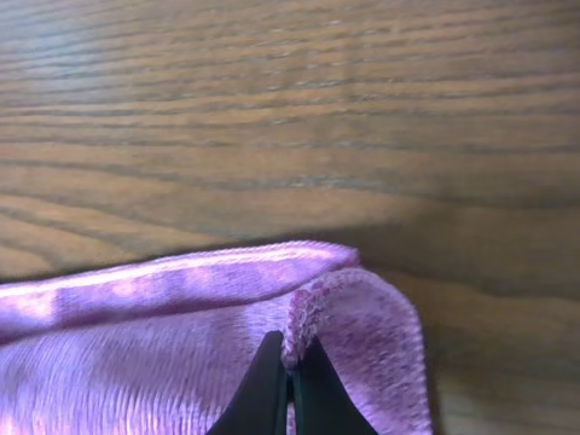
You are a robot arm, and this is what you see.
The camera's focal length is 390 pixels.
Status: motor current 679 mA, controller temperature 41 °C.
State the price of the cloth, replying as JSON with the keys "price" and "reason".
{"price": null, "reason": "The price can't be told from the photo."}
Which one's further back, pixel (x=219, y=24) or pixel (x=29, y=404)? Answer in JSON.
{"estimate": "pixel (x=219, y=24)"}
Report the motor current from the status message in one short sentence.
The motor current is 679 mA.
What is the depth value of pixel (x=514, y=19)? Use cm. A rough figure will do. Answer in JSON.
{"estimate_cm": 13}
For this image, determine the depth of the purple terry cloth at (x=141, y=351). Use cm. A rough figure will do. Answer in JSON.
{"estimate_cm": 13}
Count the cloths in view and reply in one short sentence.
There is one cloth in view.
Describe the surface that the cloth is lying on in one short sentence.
It is a brown surface with a visible wood grain.
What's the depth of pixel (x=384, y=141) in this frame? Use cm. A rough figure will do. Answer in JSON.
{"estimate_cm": 13}
